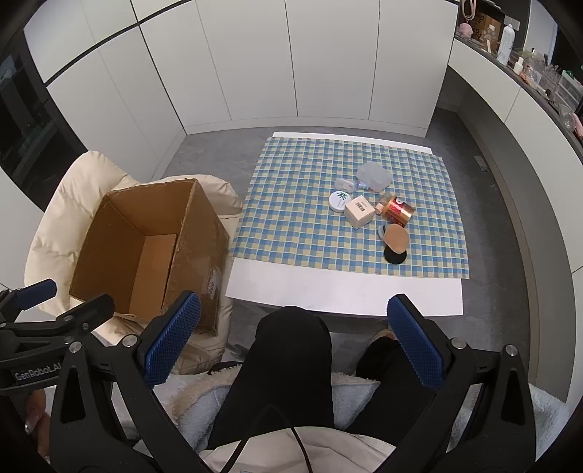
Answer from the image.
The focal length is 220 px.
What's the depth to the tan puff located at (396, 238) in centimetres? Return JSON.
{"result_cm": 45.4}
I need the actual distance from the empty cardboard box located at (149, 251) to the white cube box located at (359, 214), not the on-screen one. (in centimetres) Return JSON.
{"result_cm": 57.8}
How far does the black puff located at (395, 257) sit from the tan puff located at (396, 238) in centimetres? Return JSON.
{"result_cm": 4.0}
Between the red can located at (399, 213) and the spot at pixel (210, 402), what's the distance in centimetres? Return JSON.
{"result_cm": 53.9}
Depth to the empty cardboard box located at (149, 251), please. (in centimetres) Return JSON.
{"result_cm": 56.5}
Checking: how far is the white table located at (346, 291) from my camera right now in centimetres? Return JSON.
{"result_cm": 44.0}
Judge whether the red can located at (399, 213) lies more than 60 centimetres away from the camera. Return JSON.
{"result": false}
